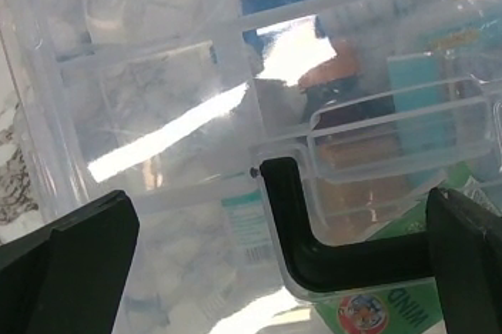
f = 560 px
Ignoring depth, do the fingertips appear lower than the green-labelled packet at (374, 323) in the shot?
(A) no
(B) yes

A

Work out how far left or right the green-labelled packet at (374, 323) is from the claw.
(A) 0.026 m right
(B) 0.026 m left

A

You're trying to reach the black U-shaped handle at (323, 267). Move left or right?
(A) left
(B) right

B

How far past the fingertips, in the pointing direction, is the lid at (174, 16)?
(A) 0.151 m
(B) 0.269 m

A

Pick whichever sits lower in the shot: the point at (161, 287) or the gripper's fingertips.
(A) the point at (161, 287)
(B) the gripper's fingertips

A

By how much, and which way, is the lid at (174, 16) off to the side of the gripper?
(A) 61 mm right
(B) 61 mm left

B

